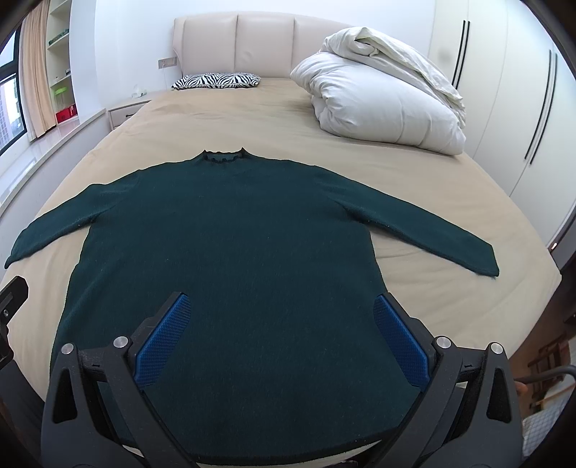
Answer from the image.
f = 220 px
What's the camera's distance to the surface at (419, 160)? Approx. 74.6 cm.
What distance is the beige bed sheet at (230, 120) from the camera at? Approx. 82.4 cm.
Estimate the extra distance from the camera to the zebra-print pillow at (216, 81) compared with the surface at (396, 275). Approx. 98.2 cm.
How far does the rolled white duvet at (386, 90) lie from the point of view of this shot? Approx. 61.4 cm.
